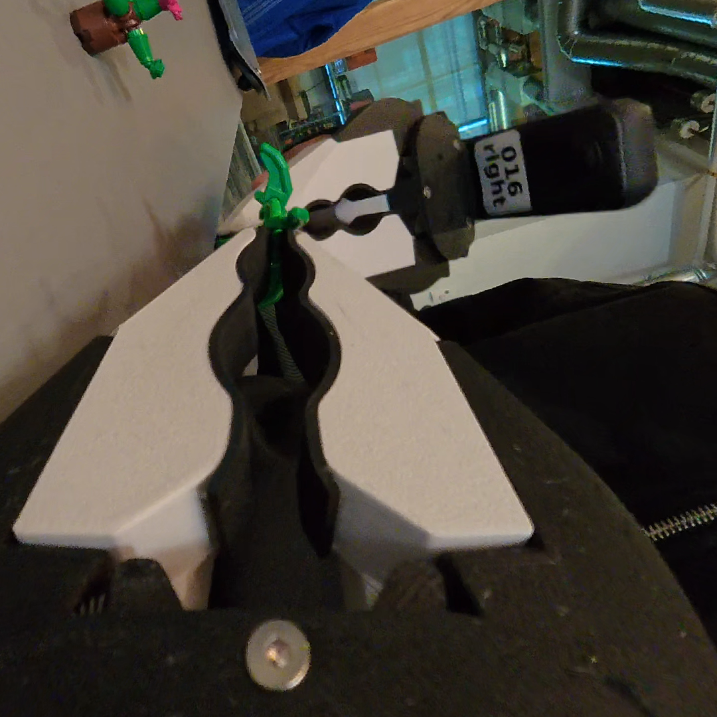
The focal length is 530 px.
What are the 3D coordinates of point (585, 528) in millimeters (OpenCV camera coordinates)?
(27, 20, 73)

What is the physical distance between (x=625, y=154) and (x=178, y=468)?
0.727ft

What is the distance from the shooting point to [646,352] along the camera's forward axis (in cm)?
33.1

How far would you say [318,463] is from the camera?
0.251ft

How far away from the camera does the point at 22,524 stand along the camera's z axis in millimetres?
63

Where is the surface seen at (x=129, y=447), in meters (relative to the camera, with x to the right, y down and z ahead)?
(-0.033, 0.012, 0.073)

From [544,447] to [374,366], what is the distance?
0.028 meters

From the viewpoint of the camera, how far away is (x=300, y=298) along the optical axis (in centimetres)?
12.0

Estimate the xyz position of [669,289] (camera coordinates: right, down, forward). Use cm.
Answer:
(19.6, -4.7, 37.1)

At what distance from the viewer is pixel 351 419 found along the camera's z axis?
8.2 cm

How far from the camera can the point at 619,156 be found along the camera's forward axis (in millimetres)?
223

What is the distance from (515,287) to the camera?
42.9 cm

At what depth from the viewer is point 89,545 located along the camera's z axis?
6.3 cm

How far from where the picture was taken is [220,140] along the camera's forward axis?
0.343 m

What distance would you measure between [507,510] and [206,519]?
0.038 meters
